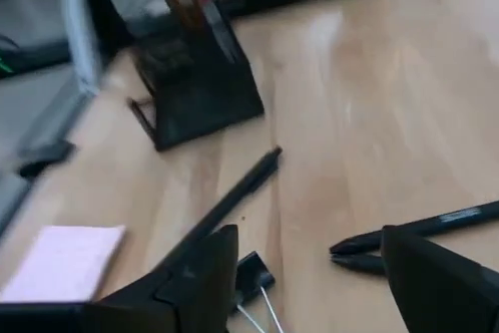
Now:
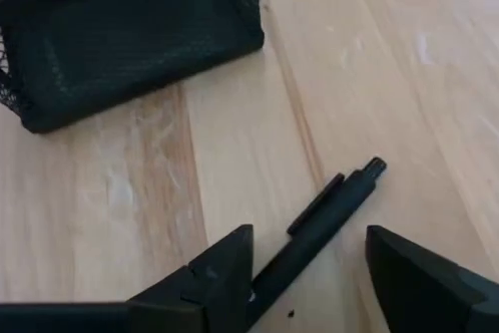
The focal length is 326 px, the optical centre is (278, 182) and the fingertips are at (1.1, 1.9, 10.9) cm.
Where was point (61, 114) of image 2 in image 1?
[169, 143]
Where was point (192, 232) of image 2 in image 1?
[211, 189]
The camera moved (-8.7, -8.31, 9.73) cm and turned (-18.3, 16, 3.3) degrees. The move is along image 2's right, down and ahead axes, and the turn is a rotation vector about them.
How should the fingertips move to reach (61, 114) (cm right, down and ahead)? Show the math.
Match in image 1: (169, 143)
Lens distortion: small
With the camera's turn undone = (169, 143) rotated by (18.3, -16, -3.3) degrees = (28, 24)
Disparity in y = 24 - 114 = -90 px
Pixels from centre = 24 - 182 = -158 px
Depth = (focal length · move down - pixels from centre · move ahead) / disparity = (326 · (-8.31) - (-158) · 9.73) / (-90) = (-2709.06 - (-1537.34)) / (-90) = -1171.72 / (-90) = 13.0 cm
Right of the camera = (x - centre x) · depth / focal length = (61 - 278) · 13.0 / 326 = -8.7 cm
Down from the camera = (y - centre y) · depth / focal length = (114 - 182) · 13.0 / 326 = -2.7 cm
Offset = (right, down, depth) - fingertips = (-8.7, -2.7, 13.0) - (1.1, 1.9, 10.9) = (-9.8, -4.6, 2.1) cm
Would closing now pinch that exact spot? no
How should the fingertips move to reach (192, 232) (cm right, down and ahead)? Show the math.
Match in image 1: (211, 189)
Lens distortion: small
With the camera's turn undone = (211, 189) rotated by (18.3, -16, -3.3) degrees = (98, 84)
Disparity in y = 84 - 232 = -148 px
Pixels from centre = 84 - 182 = -98 px
Depth = (focal length · move down - pixels from centre · move ahead) / disparity = (326 · (-8.31) - (-98) · 9.73) / (-148) = (-2709.06 - (-953.54)) / (-148) = -1755.52 / (-148) = 11.9 cm
Right of the camera = (x - centre x) · depth / focal length = (192 - 278) · 11.9 / 326 = -3.1 cm
Down from the camera = (y - centre y) · depth / focal length = (232 - 182) · 11.9 / 326 = 1.8 cm
Offset = (right, down, depth) - fingertips = (-3.1, 1.8, 11.9) - (1.1, 1.9, 10.9) = (-4.2, -0.1, 1.0) cm
Would closing now pinch that exact spot? maybe
